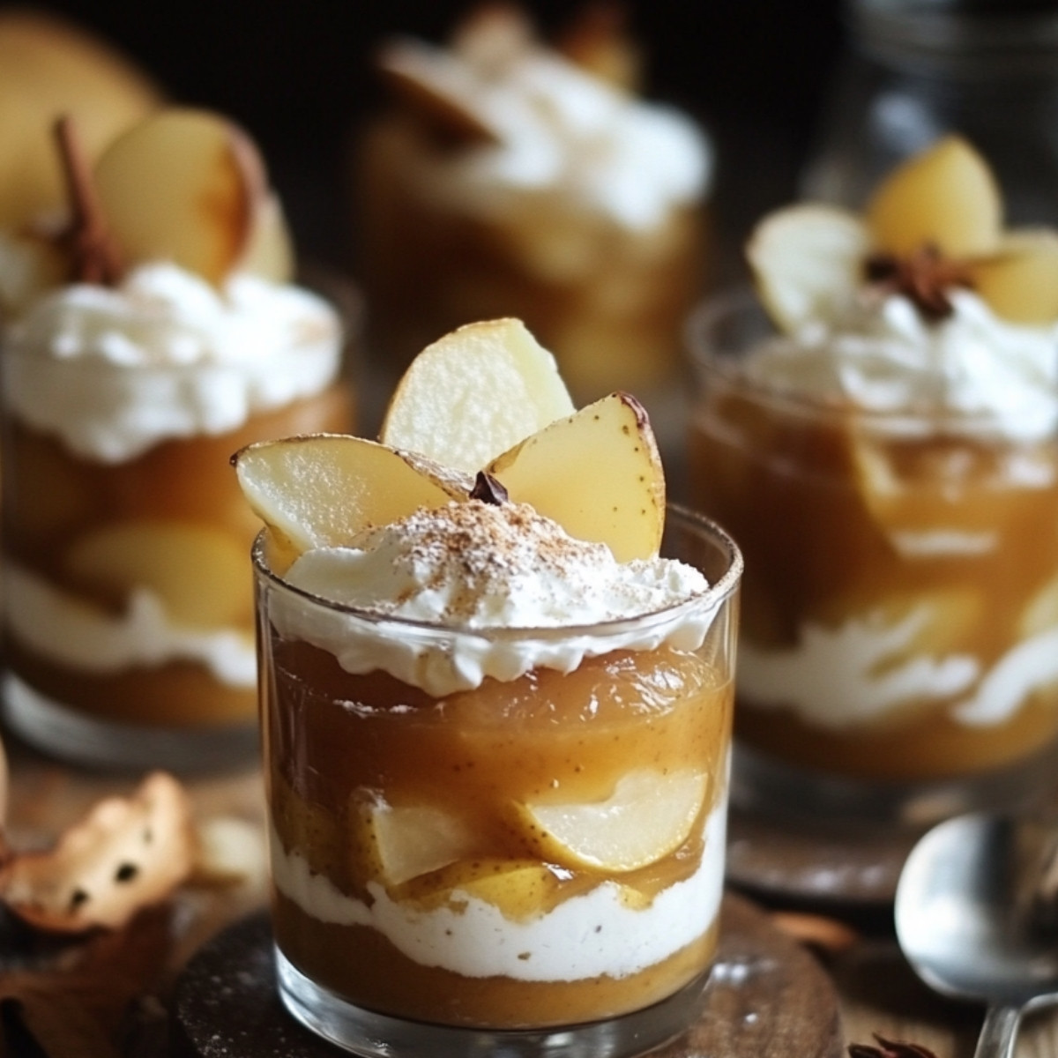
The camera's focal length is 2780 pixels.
The z-distance from the camera to the glass rim seen at (543,630) is 0.419 meters.
Measured along its longest side, the glass rim seen at (543,630) is about 0.075 meters.
Taking depth into account, the white cream layer seen at (534,941) and the glass rim seen at (543,630) are 0.052 meters apart.
The white cream layer seen at (534,941) is at a depth of 0.435 meters.
The longest measurement of the white cream layer seen at (534,941) is around 0.069 meters.
